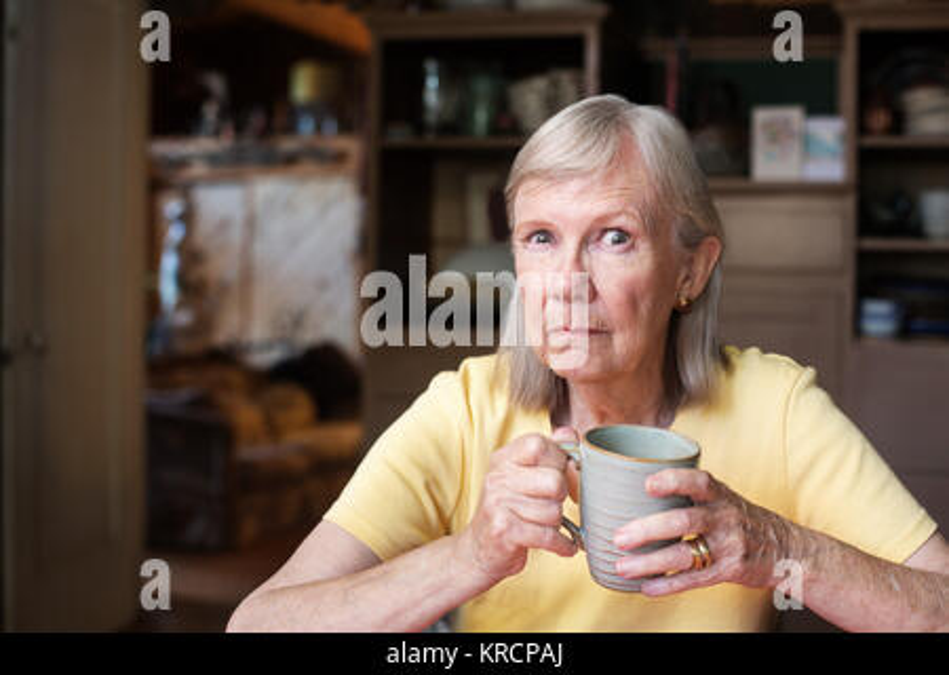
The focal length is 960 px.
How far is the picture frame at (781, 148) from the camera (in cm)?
266.0
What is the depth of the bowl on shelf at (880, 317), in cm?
265.0
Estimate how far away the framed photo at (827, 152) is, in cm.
266.0
